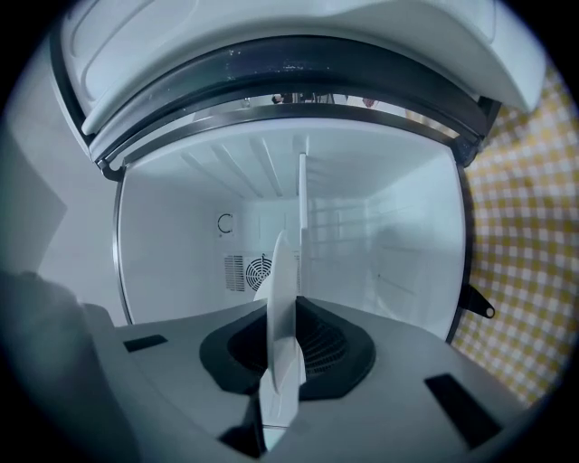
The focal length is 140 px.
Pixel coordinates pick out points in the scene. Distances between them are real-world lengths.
Now find how far pixel column 280, row 303 is from pixel column 298, row 140. 5 inches.
Now find how far pixel column 207, row 225 is from pixel column 264, row 145. 10 inches.
Now find how far pixel column 315, row 260 is from pixel column 356, row 271. 4 inches.
how much further back is pixel column 315, row 260 compared to pixel column 224, row 137 8 inches.
